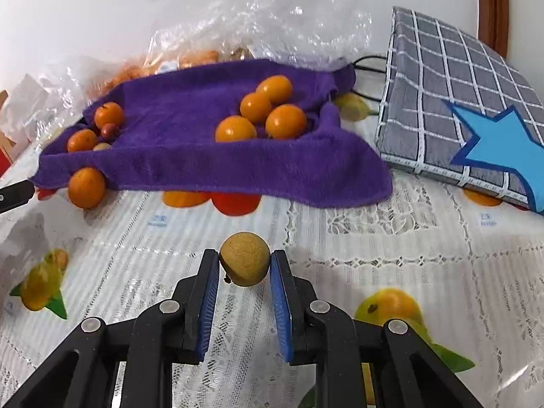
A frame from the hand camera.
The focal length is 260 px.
Query: Tap the yellow fruit at [41, 284] on its right side, camera view. Does the yellow fruit at [41, 284] end up farther or closer, relative to the tan speckled fruit at [245, 253]?
Result: farther
Query: Which direction, right or left in the image, do you nudge the yellow fruit at [41, 284] to move it farther from the tan speckled fruit at [245, 253]?
Result: left
